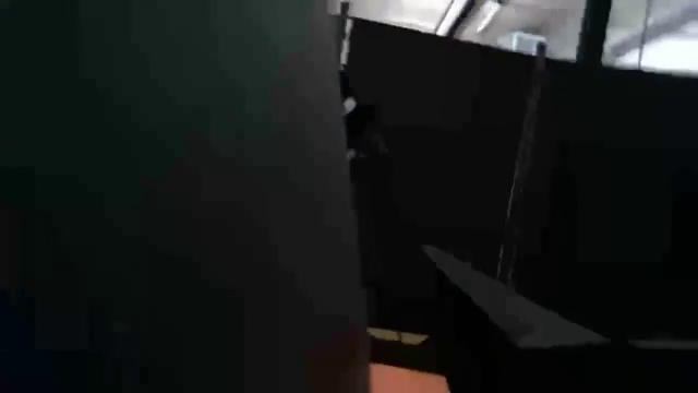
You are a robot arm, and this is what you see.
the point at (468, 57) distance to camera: 1.010 metres.
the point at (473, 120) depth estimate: 0.983 metres.
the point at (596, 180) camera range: 0.892 metres.
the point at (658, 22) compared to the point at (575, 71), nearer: The point at (575, 71).
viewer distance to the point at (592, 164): 0.900 metres.
